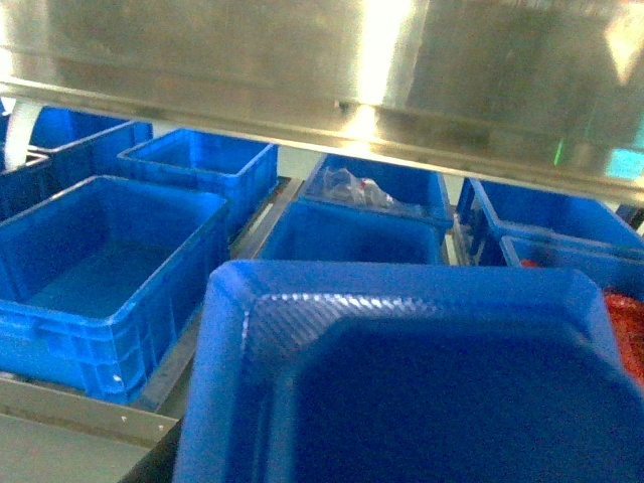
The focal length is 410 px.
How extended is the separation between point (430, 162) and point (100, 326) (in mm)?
462

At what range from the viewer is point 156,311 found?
621 mm

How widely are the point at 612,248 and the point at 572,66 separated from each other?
819 mm

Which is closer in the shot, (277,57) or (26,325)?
(277,57)

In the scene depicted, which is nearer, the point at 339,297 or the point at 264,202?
the point at 339,297

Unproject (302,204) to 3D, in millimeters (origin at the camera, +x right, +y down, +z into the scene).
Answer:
(-64, -100, 889)

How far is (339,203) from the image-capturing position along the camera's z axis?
0.896m

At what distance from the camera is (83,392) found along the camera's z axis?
603 millimetres

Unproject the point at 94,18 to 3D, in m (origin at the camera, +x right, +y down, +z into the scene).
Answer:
(-0.151, -0.148, 0.258)

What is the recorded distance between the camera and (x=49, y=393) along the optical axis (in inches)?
23.08

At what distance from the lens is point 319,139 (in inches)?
10.51

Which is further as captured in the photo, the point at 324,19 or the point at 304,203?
the point at 304,203

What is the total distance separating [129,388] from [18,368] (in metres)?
0.168

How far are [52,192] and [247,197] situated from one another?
0.461m

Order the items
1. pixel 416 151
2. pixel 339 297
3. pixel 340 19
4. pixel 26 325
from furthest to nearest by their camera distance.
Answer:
pixel 26 325 > pixel 416 151 > pixel 340 19 > pixel 339 297

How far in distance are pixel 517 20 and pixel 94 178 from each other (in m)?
0.909

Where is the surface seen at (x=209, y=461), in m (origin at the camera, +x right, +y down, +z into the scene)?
(-0.026, 0.045, 0.087)

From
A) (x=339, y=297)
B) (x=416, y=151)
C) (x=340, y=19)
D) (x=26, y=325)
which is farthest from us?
(x=26, y=325)

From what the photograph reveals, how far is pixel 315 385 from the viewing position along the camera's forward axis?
95 millimetres

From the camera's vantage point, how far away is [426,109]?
0.238 metres

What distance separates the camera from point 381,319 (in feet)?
0.379

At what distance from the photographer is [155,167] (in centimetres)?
98.6

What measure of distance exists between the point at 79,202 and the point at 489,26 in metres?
0.879
